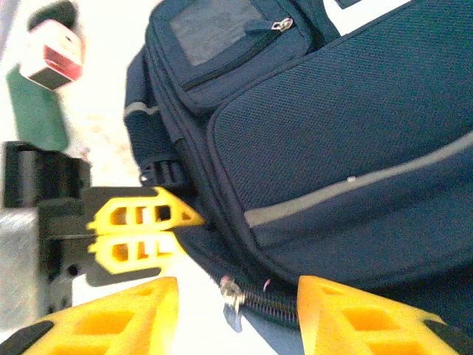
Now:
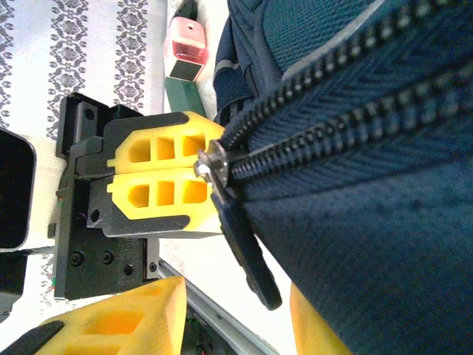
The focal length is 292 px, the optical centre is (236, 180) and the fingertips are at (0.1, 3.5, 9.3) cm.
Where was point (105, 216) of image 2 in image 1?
[86, 271]
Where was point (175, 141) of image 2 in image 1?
[148, 209]
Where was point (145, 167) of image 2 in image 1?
[124, 230]
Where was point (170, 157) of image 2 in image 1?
[144, 222]
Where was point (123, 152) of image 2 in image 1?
[102, 216]
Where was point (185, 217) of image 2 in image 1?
[158, 268]
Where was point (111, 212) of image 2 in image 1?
[94, 268]
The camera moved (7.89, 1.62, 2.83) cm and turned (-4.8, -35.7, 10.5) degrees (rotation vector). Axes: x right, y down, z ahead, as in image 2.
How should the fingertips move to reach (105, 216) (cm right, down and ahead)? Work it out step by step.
In image 1: (86, 271)
Lens distortion: small
Corrected for the turn = (86, 271) rotated by (4.8, 35.7, -10.5) degrees = (294, 245)
Shift in x = 294 - 105 = 189 px
Pixels from centre = 294 - 236 = 58 px
Depth = (focal length * move right - pixels from centre * move ahead) / shift = (292 * 7.89 - 58 * 2.83) / 189 = (2303.88 - 164.14) / 189 = 2139.74 / 189 = 11.3 cm
Right of the camera = (x - centre x) * depth / focal length = (105 - 236) * 11.3 / 292 = -5.1 cm
Down from the camera = (y - centre y) * depth / focal length = (216 - 180) * 11.3 / 292 = 1.4 cm
From the fingertips = (right, down, depth) - fingertips = (-5.1, 1.4, 11.3) - (0.1, 3.5, 9.3) = (-5.2, -2.1, 2.0) cm
If I closed now, would that point be between the fingertips? no
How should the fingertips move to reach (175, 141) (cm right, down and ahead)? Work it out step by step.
In image 1: (148, 209)
Lens distortion: small
Corrected for the turn = (148, 209) rotated by (4.8, 35.7, -10.5) degrees = (340, 182)
Shift in x = 340 - 175 = 165 px
Pixels from centre = 340 - 236 = 104 px
Depth = (focal length * move right - pixels from centre * move ahead) / shift = (292 * 7.89 - 104 * 2.83) / 165 = (2303.88 - 294.32) / 165 = 2009.56 / 165 = 12.2 cm
Right of the camera = (x - centre x) * depth / focal length = (175 - 236) * 12.2 / 292 = -2.5 cm
Down from the camera = (y - centre y) * depth / focal length = (141 - 180) * 12.2 / 292 = -1.6 cm
From the fingertips = (right, down, depth) - fingertips = (-2.5, -1.6, 12.2) - (0.1, 3.5, 9.3) = (-2.6, -5.1, 2.9) cm
If I closed now, would that point be between the fingertips? no
